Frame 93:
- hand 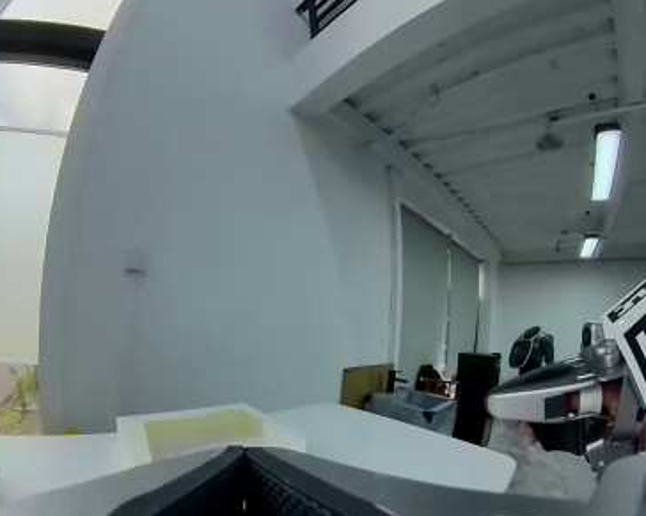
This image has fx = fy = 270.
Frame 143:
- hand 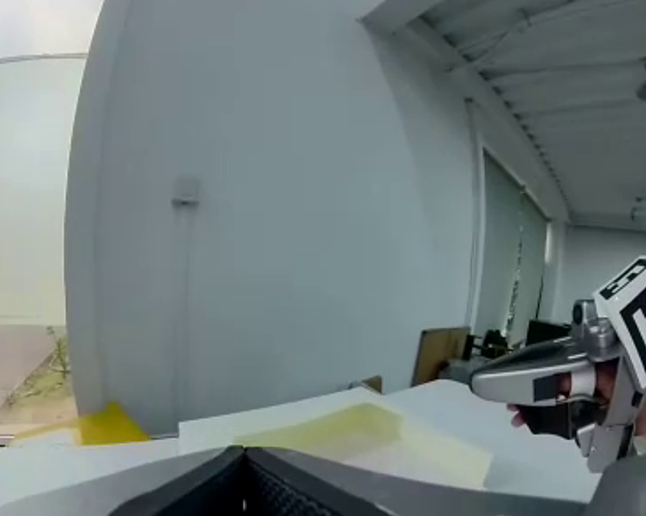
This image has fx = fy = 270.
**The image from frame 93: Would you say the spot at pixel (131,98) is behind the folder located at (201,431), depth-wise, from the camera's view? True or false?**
true

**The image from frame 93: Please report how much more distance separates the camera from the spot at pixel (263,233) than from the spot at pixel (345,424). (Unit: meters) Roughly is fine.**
0.7 m

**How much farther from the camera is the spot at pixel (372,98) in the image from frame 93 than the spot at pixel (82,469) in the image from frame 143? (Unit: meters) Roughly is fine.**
1.9 m

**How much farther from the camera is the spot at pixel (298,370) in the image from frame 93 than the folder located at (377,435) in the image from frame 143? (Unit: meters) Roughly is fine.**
1.1 m

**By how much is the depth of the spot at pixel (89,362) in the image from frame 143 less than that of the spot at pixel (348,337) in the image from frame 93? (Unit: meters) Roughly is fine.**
1.2 m

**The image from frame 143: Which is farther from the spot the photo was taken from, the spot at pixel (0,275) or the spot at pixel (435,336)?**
the spot at pixel (435,336)

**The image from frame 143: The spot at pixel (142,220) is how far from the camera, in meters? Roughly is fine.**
0.7 m

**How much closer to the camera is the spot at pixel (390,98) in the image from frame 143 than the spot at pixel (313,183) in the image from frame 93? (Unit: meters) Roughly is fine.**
0.3 m

